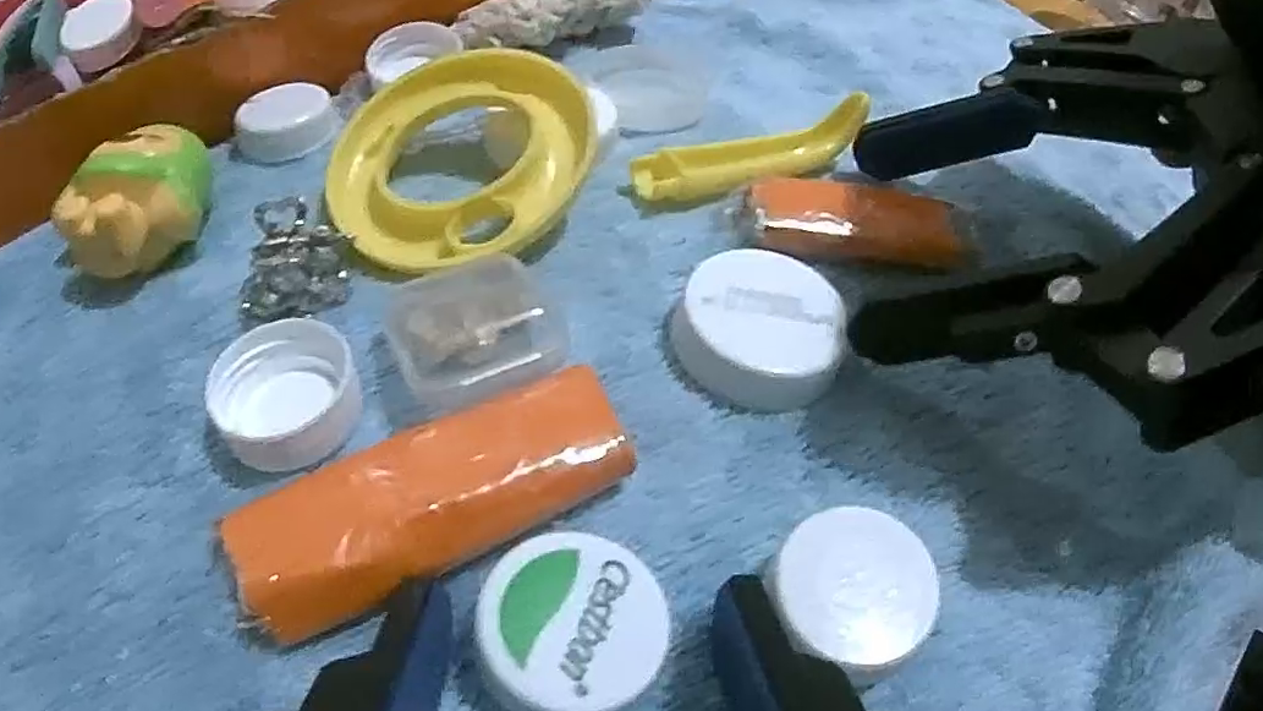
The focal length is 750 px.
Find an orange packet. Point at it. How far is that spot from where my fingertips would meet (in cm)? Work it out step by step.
Where the fingertips would meet: at (579, 600), depth ≈ 13.1 cm
Orange packet: at (459, 485), depth ≈ 12.9 cm
Forward = object depth - fingertip depth = 12.9 - 13.1 = -0.2 cm
Right of the fingertips ≈ -2.1 cm
Down from the fingertips ≈ -2.1 cm
Distance = √(forward² + right² + down²) = √((-0.2)² + (-2.1)² + (-2.1)²) = 3.0 cm
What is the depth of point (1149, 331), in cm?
10.7
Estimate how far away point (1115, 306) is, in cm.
11.1
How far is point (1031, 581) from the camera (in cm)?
13.1
